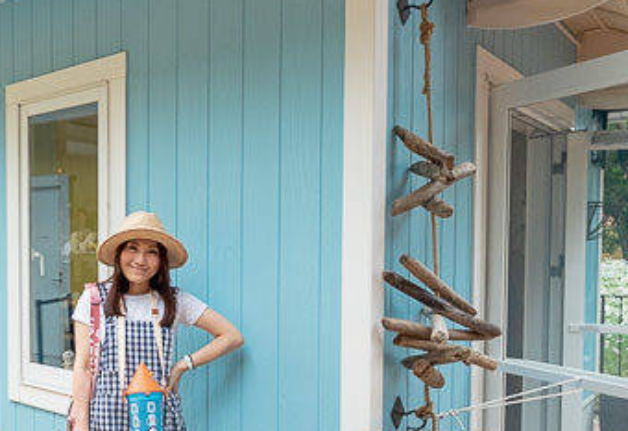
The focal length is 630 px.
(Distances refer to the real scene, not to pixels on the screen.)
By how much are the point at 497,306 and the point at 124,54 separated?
5.86 ft

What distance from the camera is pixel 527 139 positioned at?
3036mm

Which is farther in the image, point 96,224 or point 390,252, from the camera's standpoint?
point 96,224

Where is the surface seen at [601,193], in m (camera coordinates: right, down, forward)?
(1.12, -0.07, 2.98)

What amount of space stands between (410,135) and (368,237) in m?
0.34

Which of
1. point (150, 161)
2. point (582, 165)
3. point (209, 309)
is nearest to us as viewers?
point (209, 309)

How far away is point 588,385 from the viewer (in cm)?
233

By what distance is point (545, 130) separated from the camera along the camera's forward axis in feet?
10.1

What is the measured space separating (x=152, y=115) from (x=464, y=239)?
1289 mm

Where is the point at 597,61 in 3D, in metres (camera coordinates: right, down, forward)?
(0.87, -0.48, 2.39)

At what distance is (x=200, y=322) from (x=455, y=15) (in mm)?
1441

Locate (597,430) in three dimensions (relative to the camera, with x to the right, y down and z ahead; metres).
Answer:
(1.04, 0.84, 2.71)

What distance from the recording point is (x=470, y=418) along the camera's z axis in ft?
8.77

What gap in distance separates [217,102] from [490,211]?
4.10 feet

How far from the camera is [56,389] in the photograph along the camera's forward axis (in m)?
2.53

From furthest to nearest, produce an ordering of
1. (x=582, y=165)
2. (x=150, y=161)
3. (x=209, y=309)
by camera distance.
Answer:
(x=582, y=165) > (x=150, y=161) > (x=209, y=309)

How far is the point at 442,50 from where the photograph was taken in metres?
2.39

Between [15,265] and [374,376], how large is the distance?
5.89 feet

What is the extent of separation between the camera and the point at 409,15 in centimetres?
215

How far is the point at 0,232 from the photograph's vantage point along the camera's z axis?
2792 millimetres

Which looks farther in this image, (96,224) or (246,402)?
(96,224)

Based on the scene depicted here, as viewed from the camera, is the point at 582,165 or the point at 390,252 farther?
the point at 582,165

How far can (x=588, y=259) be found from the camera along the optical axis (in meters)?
3.16
